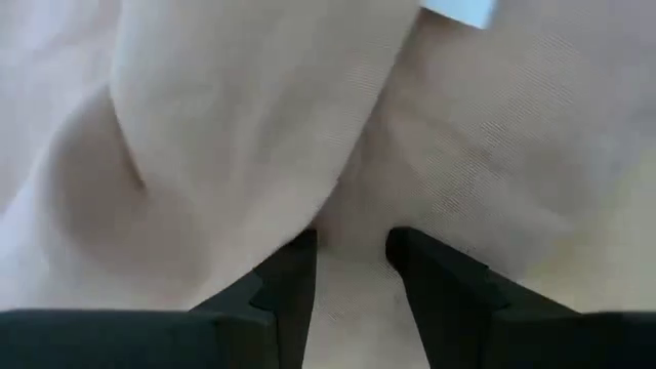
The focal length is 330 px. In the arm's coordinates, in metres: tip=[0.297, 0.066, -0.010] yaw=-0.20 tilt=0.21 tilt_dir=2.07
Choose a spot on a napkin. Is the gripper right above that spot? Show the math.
Napkin: at (349, 221)
Spot straight below the gripper: (361, 245)
Error right in the picture: about -0.004 m
Error up in the picture: about 0.008 m
Picture right, in the arm's axes = (cos(yaw), sin(yaw)) = (cos(-0.20), sin(-0.20)) = (0.980, -0.199)
Picture up, in the arm's axes = (-sin(yaw), cos(yaw)) = (0.199, 0.980)
Move = error right * picture right + error up * picture up = -0.004 * (0.980, -0.199) + 0.008 * (0.199, 0.980) = (-0.002, 0.009) m
Target = tip + move = (0.297, 0.066) + (-0.002, 0.009) = (0.295, 0.075) m
Distance to move = sqrt((-0.002)^2 + 0.009^2) = 0.009 m
Lined up (within 0.02 m)? 0.009 < 0.02, so yes
